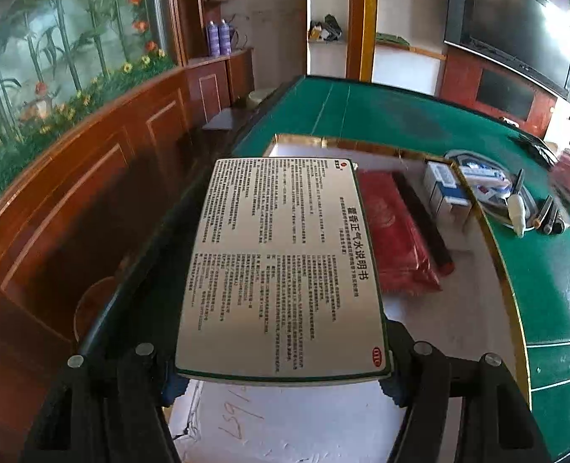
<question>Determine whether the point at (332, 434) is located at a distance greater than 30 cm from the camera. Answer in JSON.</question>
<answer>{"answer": false}</answer>
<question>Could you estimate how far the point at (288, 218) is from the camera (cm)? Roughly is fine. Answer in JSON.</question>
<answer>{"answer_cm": 11}</answer>
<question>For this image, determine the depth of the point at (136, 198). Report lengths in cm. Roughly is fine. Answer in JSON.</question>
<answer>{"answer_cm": 95}</answer>
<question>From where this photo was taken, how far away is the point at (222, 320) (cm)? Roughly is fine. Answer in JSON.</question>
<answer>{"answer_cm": 8}</answer>
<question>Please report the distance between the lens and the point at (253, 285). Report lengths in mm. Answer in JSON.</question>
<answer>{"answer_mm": 90}</answer>
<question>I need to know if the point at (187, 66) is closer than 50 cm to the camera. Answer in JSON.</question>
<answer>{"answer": false}</answer>
